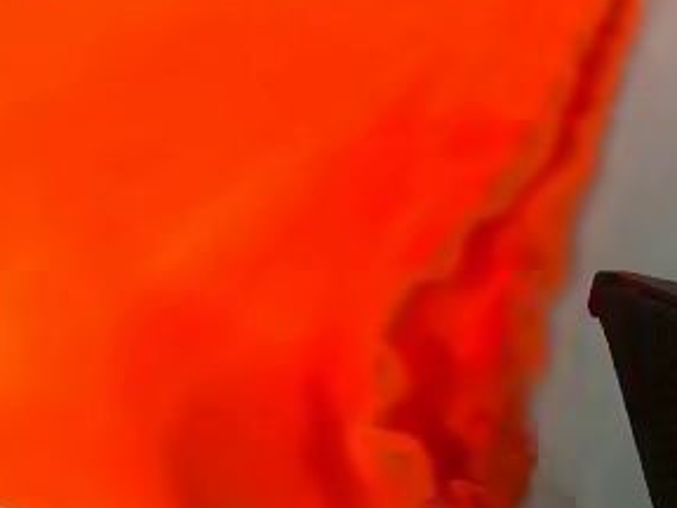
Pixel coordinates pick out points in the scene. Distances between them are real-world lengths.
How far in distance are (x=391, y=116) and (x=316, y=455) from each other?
0.176 ft

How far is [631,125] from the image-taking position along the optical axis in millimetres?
149

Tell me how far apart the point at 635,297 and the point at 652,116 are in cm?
5.8

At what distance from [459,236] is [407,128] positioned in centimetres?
2.2

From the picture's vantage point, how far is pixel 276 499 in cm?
12.6

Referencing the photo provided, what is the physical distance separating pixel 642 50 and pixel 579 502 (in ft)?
0.25

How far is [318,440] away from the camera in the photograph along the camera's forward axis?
0.12 m

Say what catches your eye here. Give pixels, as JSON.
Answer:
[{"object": "fabric", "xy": [245, 163]}]

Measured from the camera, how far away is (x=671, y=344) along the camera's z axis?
0.09 metres

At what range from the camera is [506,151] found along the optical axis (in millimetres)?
138

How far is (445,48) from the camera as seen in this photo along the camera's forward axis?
151 millimetres

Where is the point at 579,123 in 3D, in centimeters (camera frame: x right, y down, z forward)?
(3.6, -2.0, 14.6)

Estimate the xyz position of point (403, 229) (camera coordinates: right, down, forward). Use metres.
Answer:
(0.009, -0.004, 0.133)

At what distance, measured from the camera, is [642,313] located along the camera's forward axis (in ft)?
0.32

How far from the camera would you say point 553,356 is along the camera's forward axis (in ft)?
0.42
